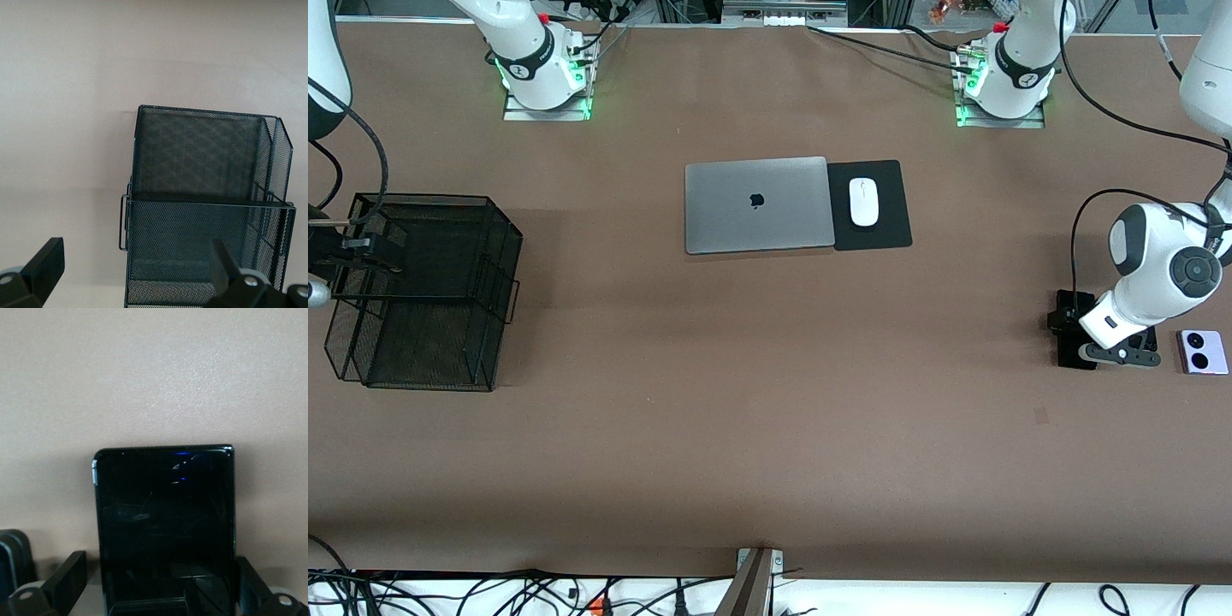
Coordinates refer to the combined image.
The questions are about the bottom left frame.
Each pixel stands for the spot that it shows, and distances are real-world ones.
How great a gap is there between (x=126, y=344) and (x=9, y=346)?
0.061 meters

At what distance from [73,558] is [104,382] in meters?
0.098

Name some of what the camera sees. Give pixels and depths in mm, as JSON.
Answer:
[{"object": "black flip phone", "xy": [164, 526], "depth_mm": 119}]

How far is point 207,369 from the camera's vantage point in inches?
4.90

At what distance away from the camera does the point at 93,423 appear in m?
0.135

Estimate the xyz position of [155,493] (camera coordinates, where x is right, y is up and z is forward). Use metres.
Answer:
(0.001, -0.015, 0.118)

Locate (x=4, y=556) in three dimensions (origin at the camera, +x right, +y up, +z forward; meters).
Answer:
(-0.077, -0.049, 0.135)

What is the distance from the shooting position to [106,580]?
0.125 meters

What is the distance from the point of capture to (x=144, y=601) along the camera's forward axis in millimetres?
124

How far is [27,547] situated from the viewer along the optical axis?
14.6cm

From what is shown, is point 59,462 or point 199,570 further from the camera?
point 59,462

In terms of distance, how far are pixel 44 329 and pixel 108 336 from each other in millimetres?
33

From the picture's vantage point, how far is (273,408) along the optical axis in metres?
0.122

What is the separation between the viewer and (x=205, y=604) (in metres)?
0.121

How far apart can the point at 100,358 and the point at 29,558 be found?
11.8cm

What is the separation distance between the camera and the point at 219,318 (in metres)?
0.121
